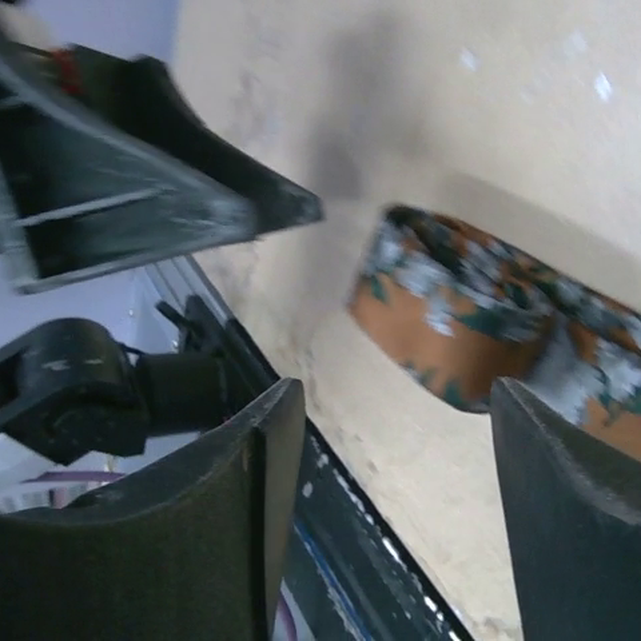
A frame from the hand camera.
Would moving the gripper 10cm in its pointing direction leave it still before the fabric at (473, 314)? Return a boolean.
=> False
My fingers vs the fabric: how far apart, left to right? Tell me briefly.
=> Probably 2.5cm to the right.
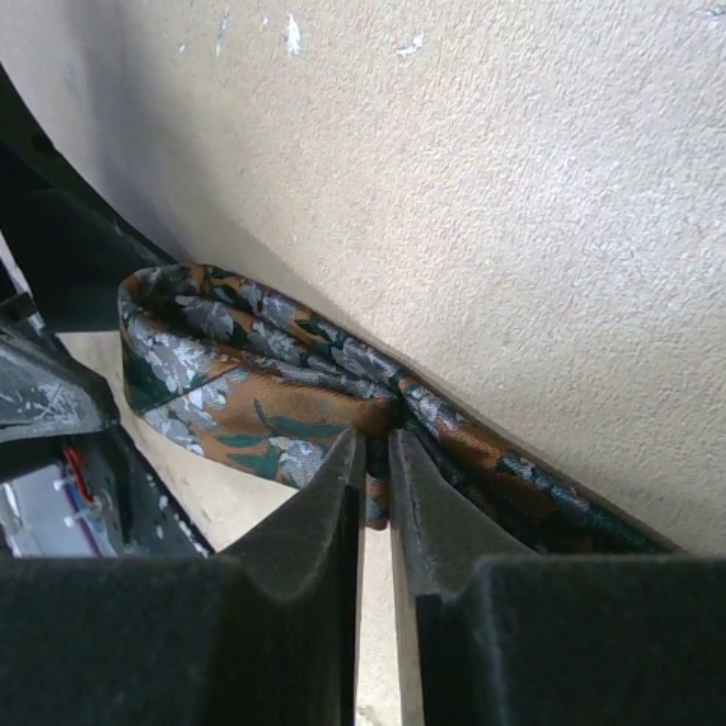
My fingers vs the fabric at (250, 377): how far apart, left to right? Tell me briefly.
=> Probably 2.9cm to the left.
